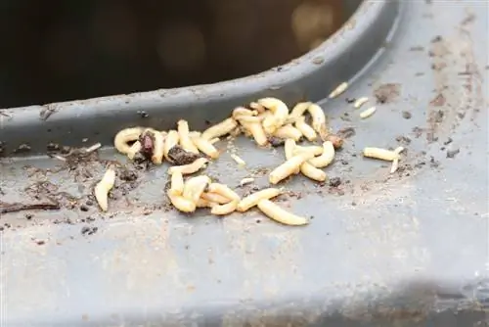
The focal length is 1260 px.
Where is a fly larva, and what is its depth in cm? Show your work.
Location: (281, 213)
Opposite edges: (258, 204), (305, 224)
Span in the image = sqrt((305 - 258)**2 + (224 - 204)**2) = 51 px
Real span ~ 1.1 cm
Depth = focal length * real span / span in the image = 1260 * 1.1 / 51 = 27.2 cm
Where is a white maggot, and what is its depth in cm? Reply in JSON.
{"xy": [105, 189], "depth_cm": 28.9}
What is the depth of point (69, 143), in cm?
29.9
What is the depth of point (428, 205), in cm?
28.6
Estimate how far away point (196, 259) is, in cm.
27.4
